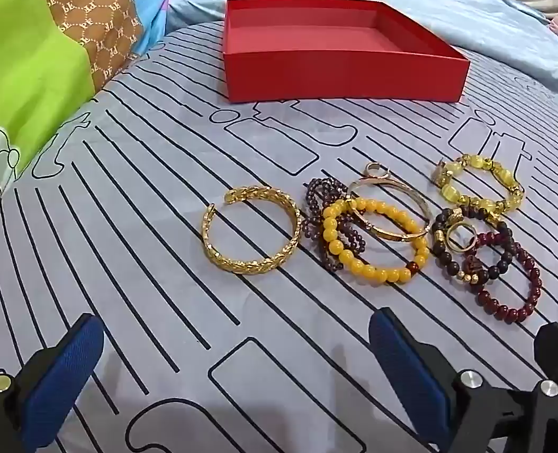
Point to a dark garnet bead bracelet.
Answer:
(318,213)

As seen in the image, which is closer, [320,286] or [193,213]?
[320,286]

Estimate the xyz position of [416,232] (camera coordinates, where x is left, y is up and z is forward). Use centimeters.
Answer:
(-8.4, -0.4, 18.6)

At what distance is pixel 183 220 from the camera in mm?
191

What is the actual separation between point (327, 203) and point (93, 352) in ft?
0.476

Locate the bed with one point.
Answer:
[180,170]

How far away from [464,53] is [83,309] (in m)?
0.571

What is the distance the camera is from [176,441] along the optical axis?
0.373ft

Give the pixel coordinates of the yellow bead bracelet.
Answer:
(376, 239)

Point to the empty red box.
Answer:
(339, 48)

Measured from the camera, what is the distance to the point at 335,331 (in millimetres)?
151

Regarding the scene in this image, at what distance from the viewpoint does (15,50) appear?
0.700ft

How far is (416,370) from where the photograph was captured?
8.2 centimetres

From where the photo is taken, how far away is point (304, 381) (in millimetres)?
135

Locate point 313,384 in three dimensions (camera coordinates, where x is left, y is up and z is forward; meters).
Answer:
(-0.017, -0.071, 0.134)

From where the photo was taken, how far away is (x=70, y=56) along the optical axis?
0.863 ft

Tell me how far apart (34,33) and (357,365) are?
41.0 centimetres

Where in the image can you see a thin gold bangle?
[392,207]

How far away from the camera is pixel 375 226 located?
0.186m

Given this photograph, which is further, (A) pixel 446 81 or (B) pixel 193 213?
(A) pixel 446 81

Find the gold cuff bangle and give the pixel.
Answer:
[252,231]

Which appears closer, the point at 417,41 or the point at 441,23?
the point at 417,41

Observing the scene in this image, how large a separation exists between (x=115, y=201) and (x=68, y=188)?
4.9 centimetres
